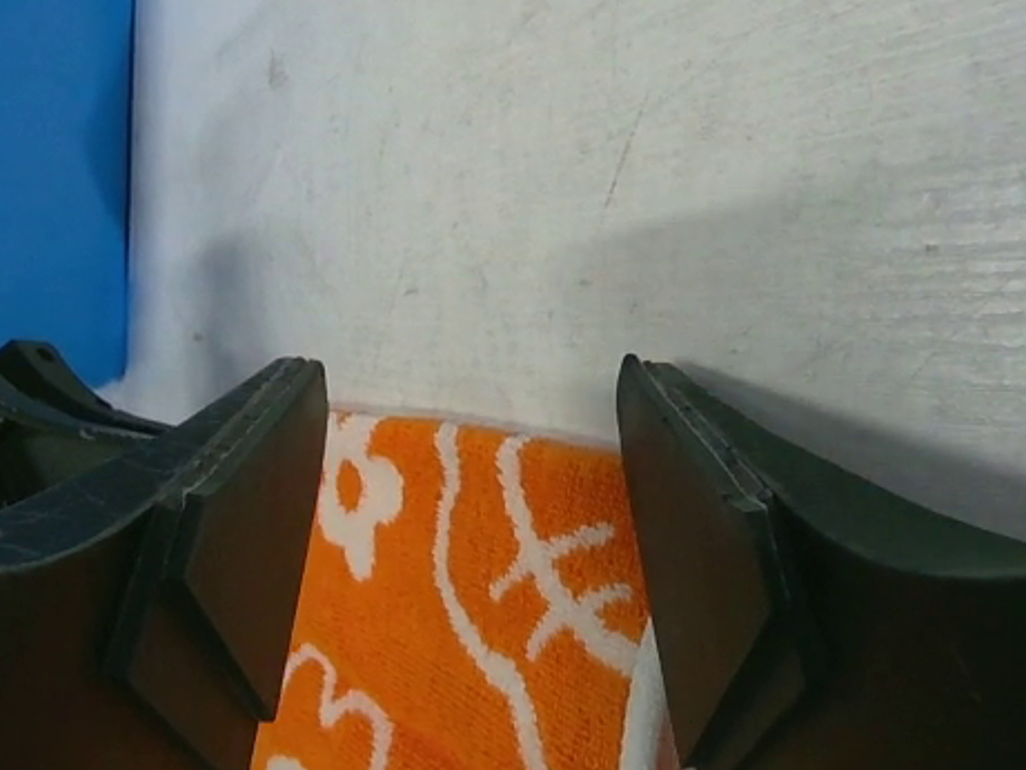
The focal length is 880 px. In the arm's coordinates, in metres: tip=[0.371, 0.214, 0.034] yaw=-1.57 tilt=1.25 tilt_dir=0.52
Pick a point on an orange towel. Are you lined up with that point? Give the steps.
Orange towel: pixel (470, 617)
Where the gripper would land if lowered vertically: (596, 366)
Gap right in the image ≈ -0.037 m
Gap up in the image ≈ -0.055 m
Image right, in the arm's axes = (cos(yaw), sin(yaw)) = (cos(-1.57), sin(-1.57)) = (0.001, -1.000)
Image up, in the arm's axes = (-sin(yaw), cos(yaw)) = (1.000, 0.001)
Move = gap right × image right + gap up × image up = -0.037 × (0.001, -1.000) + (-0.055) × (1.000, 0.001) = (-0.055, 0.037) m
Target = tip + move = (0.371, 0.214) + (-0.055, 0.037) = (0.316, 0.251) m
Distance to move = √((-0.055)² + 0.037²) = 0.066 m
Lined up (within 0.02 m)? 0.066 ≥ 0.02, so no
